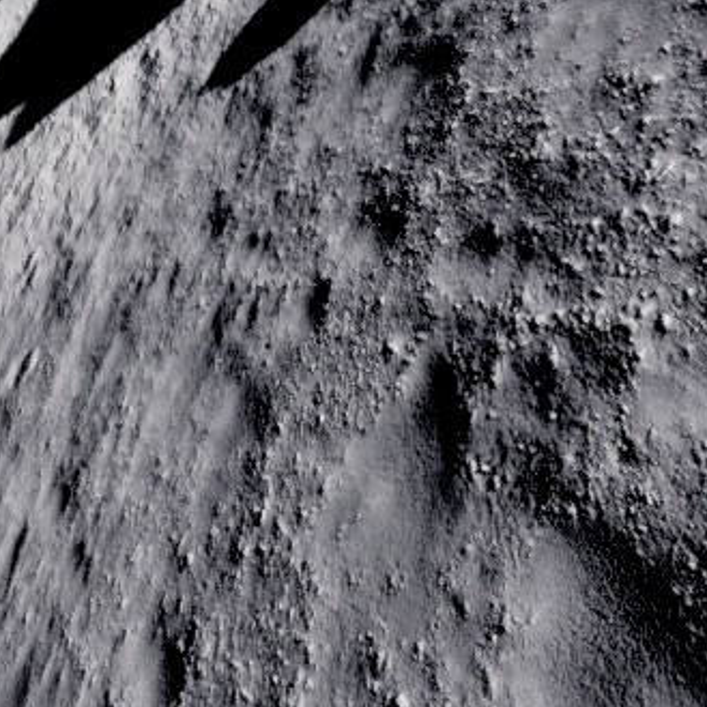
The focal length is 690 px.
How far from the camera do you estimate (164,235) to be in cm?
1122

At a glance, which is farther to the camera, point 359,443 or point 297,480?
point 297,480

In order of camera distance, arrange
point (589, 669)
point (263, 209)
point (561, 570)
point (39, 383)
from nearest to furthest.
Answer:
point (589, 669) < point (561, 570) < point (263, 209) < point (39, 383)

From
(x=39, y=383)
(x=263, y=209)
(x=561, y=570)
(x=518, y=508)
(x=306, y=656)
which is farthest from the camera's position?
(x=39, y=383)

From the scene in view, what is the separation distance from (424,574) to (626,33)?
4057mm

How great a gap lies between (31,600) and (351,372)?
212 inches

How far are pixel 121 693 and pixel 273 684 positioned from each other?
82.5 inches

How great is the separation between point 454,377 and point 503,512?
1061mm

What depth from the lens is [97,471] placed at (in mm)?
8663

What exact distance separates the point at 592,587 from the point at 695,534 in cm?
54

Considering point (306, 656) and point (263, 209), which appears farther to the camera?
point (263, 209)

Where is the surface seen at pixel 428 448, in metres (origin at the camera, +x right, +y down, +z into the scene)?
(0.48, 0.59, 4.61)

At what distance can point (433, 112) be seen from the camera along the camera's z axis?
6643 millimetres

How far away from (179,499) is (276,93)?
6754 millimetres

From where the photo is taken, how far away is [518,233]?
4.88 m

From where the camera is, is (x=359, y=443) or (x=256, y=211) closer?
(x=359, y=443)

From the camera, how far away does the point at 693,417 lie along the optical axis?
133 inches

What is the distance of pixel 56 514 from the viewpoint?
8.99 meters

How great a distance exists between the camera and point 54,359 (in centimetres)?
1197

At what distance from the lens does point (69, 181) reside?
17421 millimetres

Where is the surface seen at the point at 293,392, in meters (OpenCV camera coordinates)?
(-0.55, 0.31, 6.19)

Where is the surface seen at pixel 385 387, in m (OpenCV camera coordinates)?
(0.23, 0.23, 5.23)

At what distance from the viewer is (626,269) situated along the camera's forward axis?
4025 mm
